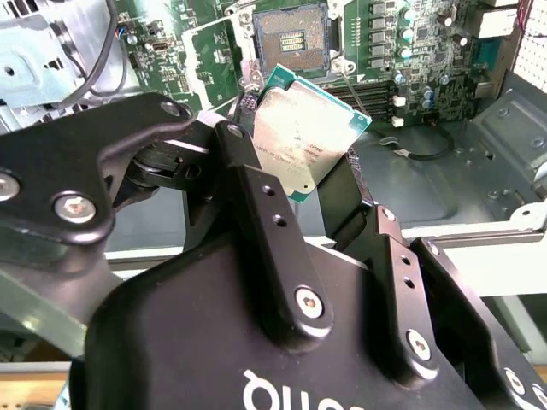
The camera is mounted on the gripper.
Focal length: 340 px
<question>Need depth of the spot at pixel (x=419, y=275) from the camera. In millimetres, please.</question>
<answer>About 99 mm</answer>
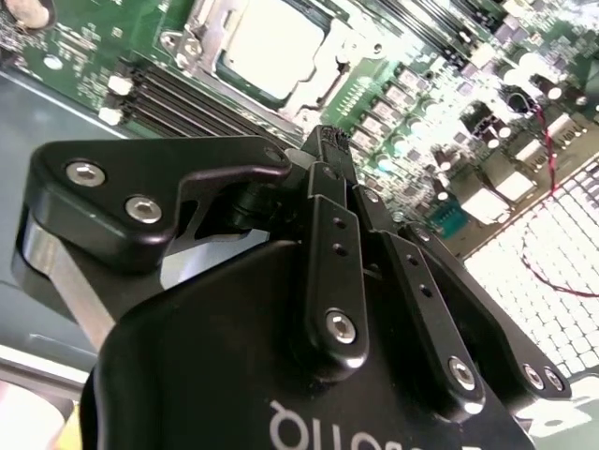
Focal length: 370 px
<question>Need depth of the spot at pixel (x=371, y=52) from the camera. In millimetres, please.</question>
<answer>About 192 mm</answer>
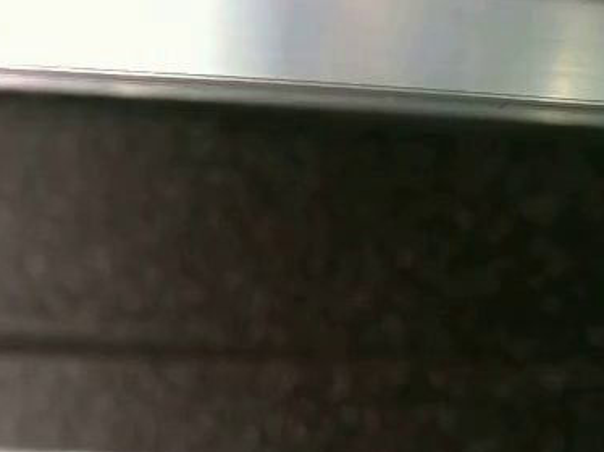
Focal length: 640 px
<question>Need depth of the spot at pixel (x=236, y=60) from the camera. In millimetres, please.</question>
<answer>About 202 mm</answer>
